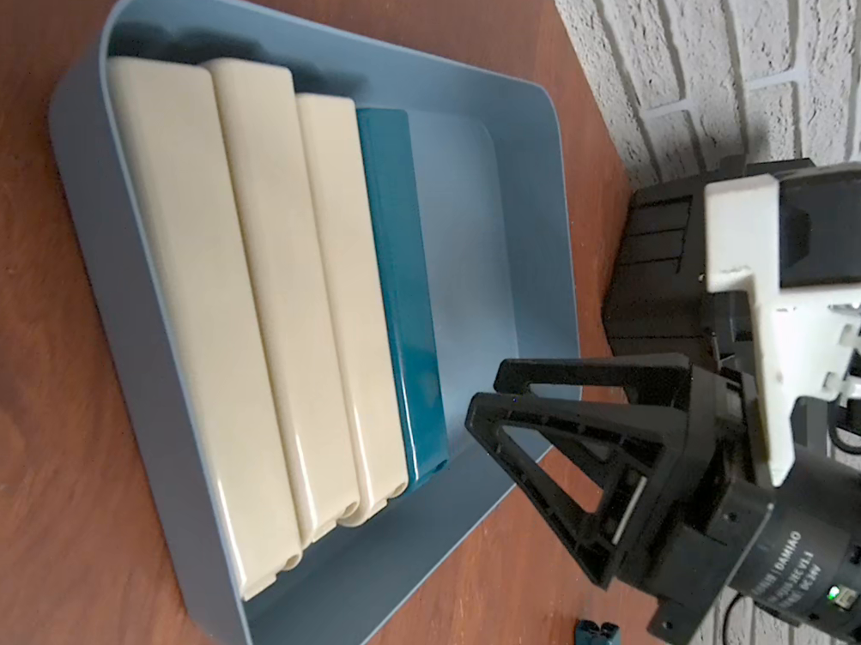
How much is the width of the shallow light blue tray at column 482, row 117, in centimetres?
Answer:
19 centimetres
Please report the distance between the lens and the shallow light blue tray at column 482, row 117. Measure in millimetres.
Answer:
341 millimetres
